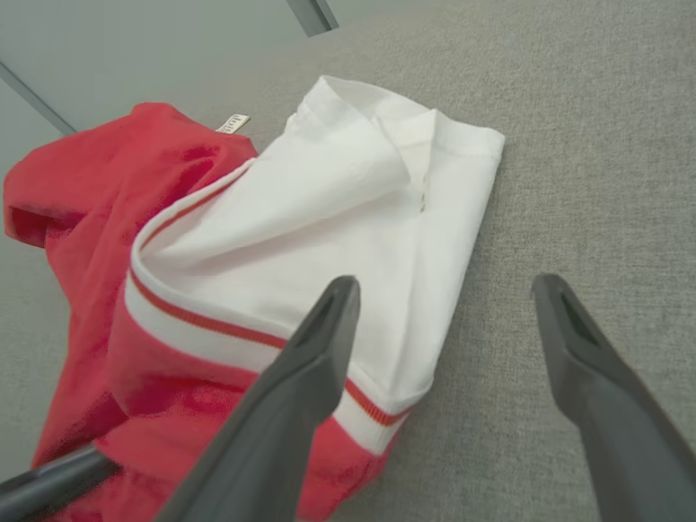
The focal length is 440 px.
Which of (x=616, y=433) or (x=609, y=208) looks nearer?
(x=616, y=433)

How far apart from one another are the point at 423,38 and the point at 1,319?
37.8 centimetres

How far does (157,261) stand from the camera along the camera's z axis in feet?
0.460

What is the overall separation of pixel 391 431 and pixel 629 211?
0.352 ft

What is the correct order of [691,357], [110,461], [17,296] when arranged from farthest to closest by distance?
[17,296]
[110,461]
[691,357]

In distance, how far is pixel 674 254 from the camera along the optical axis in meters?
0.123

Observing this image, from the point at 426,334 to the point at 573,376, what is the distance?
0.058m

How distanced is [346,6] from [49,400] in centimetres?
72.0

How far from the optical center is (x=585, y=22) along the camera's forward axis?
21.2cm

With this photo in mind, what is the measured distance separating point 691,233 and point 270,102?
29.7cm

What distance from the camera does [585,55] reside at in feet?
0.638

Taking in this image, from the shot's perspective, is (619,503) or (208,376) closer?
(619,503)

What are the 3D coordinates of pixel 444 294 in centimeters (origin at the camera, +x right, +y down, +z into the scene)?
(3.1, 1.1, 13.9)

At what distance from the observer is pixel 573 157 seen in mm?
162

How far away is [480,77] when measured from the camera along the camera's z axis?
22.5cm

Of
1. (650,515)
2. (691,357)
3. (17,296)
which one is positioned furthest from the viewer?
(17,296)

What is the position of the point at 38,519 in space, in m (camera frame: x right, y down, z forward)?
(-0.093, 0.078, 0.148)

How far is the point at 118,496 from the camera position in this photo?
14.7cm

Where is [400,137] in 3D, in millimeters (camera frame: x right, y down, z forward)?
(21, -50, 176)

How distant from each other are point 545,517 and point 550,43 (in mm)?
217

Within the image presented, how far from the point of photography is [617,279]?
129mm

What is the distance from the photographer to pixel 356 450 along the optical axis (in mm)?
115

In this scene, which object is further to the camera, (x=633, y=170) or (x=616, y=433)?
(x=633, y=170)
